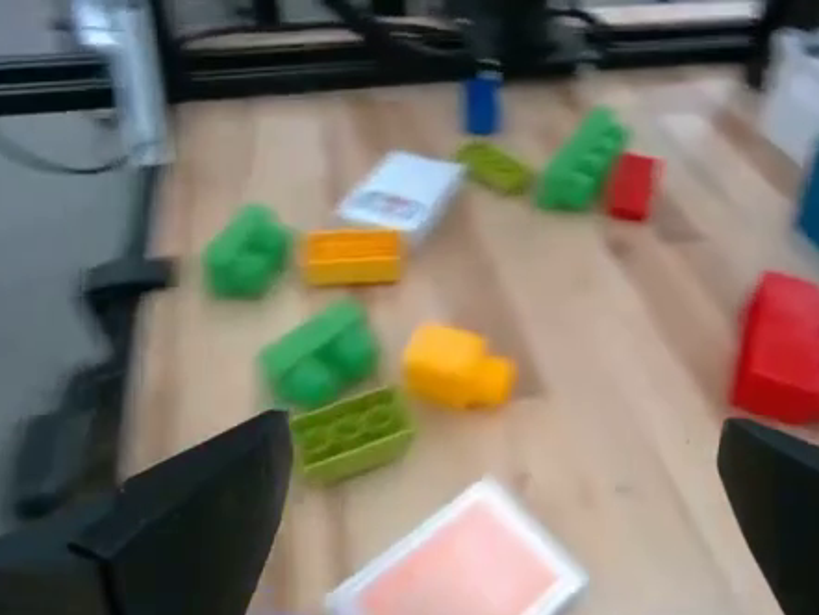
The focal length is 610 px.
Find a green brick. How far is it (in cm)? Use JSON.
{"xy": [349, 432], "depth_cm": 30.9}
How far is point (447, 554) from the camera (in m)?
0.265
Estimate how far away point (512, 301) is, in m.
0.405
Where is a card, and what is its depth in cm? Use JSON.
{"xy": [456, 571], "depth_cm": 26.0}
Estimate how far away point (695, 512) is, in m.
0.304
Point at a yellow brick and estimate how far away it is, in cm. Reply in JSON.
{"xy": [456, 363], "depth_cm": 32.5}
